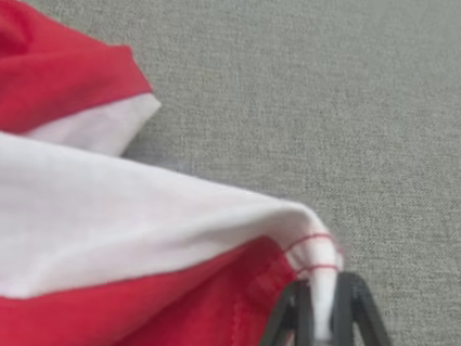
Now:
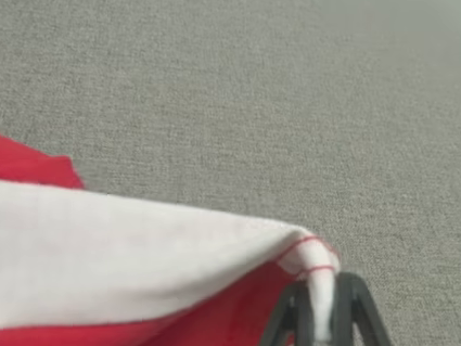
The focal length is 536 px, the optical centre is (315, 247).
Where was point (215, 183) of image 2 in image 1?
[288, 93]
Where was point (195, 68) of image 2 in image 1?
out of view
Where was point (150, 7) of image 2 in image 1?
out of view
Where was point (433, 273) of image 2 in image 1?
out of view
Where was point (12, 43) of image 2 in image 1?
out of view
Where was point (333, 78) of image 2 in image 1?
out of view
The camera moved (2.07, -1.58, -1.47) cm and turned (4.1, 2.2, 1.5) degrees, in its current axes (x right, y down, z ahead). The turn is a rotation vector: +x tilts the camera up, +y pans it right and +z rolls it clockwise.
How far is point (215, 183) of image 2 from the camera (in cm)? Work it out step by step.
Same point in image 1: (288, 93)
Lens distortion: small
With the camera's turn undone = (288, 93) rotated by (-4.1, -2.2, -1.5) degrees = (265, 134)
Parallax in x = 265 - 215 = 50 px
Pixels from centre = 265 - 315 = -50 px
Depth = (focal length × move right - pixels from centre × move ahead) / parallax = (536 × 2.07 - (-50) × (-1.47)) / 50 = (1109.52 - 73.5) / 50 = 1036.02 / 50 = 20.7 cm
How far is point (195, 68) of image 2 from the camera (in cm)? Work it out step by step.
Same point in image 1: out of view, so can't triangulate
Depth by eye ≈ 25.5 cm
